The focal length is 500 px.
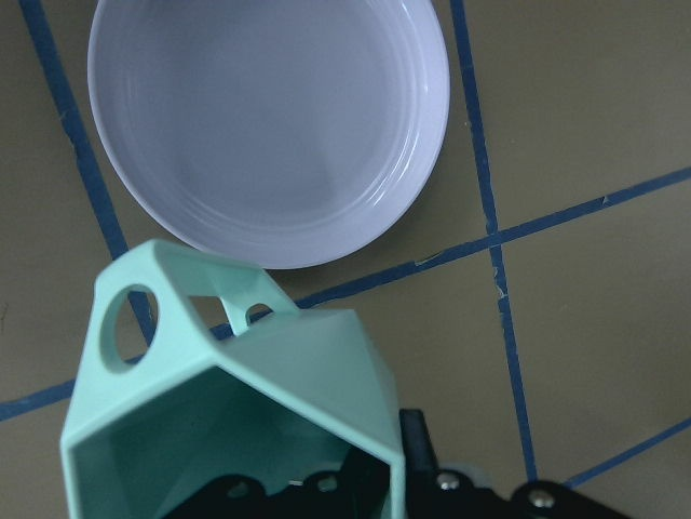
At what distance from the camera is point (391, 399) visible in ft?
0.533

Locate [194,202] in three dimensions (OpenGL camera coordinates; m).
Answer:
(-0.091, 0.033, -0.293)

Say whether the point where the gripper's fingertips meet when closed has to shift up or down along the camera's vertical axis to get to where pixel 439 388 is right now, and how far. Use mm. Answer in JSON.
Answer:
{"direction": "down", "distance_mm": 36}

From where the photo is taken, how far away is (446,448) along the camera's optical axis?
37.6 centimetres

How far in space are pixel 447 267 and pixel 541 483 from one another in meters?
0.242

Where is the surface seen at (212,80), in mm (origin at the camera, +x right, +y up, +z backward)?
(-78, 101, -282)

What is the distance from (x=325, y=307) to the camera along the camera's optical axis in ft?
1.082

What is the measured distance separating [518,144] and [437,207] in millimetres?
71

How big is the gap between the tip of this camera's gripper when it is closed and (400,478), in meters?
0.041

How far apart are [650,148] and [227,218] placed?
0.306 metres

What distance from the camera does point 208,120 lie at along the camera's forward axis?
0.286 meters

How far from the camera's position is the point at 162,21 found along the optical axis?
0.875ft

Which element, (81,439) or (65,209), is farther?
(65,209)

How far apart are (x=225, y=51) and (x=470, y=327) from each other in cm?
24.1

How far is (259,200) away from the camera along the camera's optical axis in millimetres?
302

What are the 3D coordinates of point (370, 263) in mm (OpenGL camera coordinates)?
(14, -3, -331)

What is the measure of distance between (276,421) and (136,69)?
0.198 metres

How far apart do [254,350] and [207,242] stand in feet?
0.556

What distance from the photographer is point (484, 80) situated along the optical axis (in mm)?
324

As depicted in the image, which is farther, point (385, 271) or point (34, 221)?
point (385, 271)

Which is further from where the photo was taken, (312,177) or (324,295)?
(324,295)

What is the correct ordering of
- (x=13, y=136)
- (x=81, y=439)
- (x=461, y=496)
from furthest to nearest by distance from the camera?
(x=13, y=136) > (x=81, y=439) > (x=461, y=496)

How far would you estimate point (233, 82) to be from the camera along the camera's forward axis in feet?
0.937

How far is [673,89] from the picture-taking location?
0.358 meters

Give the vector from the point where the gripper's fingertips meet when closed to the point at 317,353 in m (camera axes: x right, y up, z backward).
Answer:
(-0.022, 0.028, 0.000)

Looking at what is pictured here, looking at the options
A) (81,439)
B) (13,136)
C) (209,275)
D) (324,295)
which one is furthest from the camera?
(324,295)

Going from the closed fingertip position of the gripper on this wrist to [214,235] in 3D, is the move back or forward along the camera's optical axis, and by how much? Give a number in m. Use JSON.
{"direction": "forward", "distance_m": 0.135}
